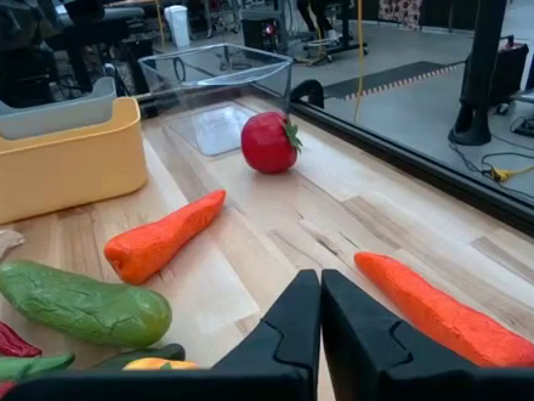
lateral and vertical gripper move to the carrot seen at (x=448, y=321) = Right by 0.084m and down by 0.077m.
closest to end effector among the yellow basket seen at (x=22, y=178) and the red tomato = The red tomato.
fingertips to the carrot seen at (x=448, y=321) along approach axis = 0.095m.
